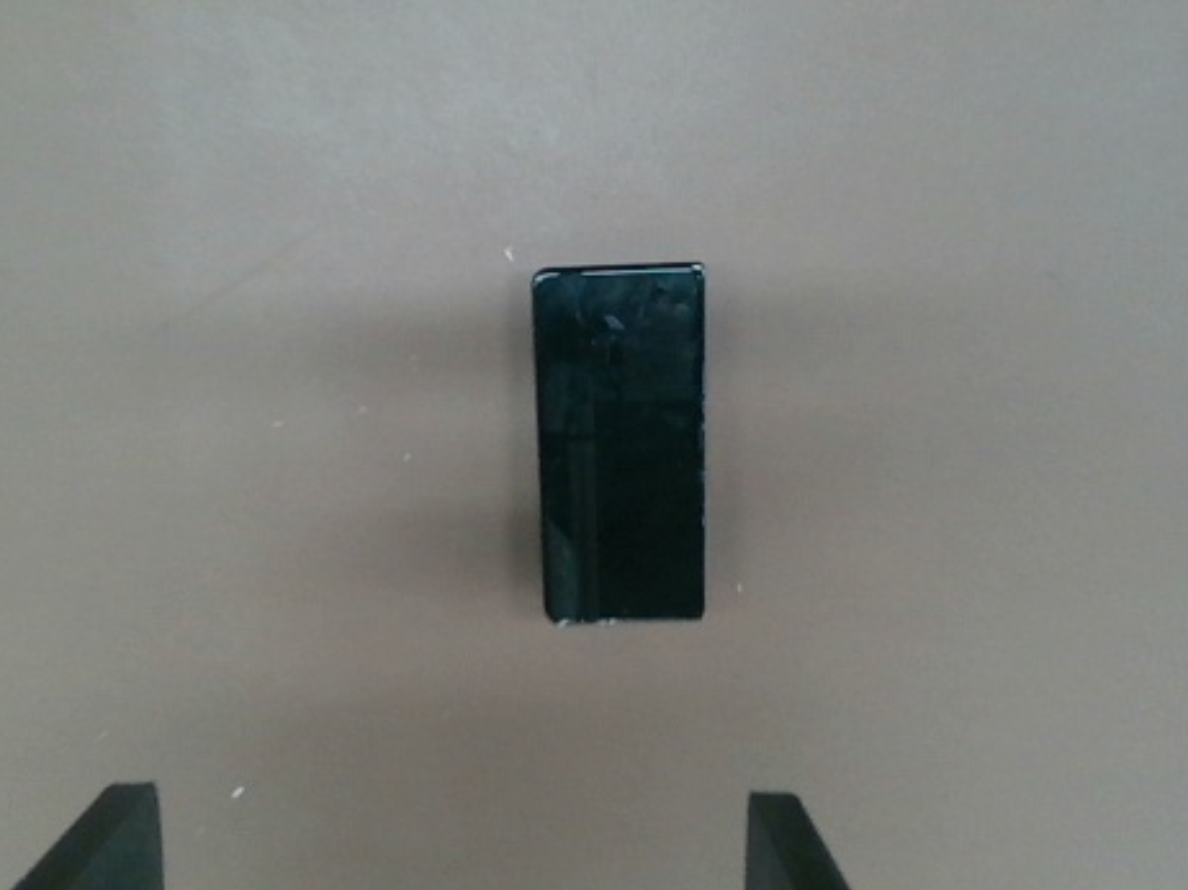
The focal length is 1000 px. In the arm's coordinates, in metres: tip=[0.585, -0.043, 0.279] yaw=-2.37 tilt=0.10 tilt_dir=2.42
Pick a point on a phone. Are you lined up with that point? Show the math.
Phone: pixel (621, 441)
Spot straight below the gripper: (492, 448)
Error right in the image ≈ 0.055 m
Error up in the image ≈ 0.005 m
Image right, in the arm's axes = (cos(yaw), sin(yaw)) = (cos(-2.37), sin(-2.37)) = (-0.717, -0.697)
Image up, in the arm's axes = (-sin(yaw), cos(yaw)) = (0.697, -0.717)
Move = error right * image right + error up * image up = 0.055 * (-0.717, -0.697) + 0.005 * (0.697, -0.717) = (-0.036, -0.042) m
Goal = tip + move = (0.585, -0.043) + (-0.036, -0.042) = (0.549, -0.085) m
Distance to move = sqrt((-0.036)^2 + (-0.042)^2) = 0.055 m
Lined up (within 0.02 m)? 0.055 >= 0.02, so no
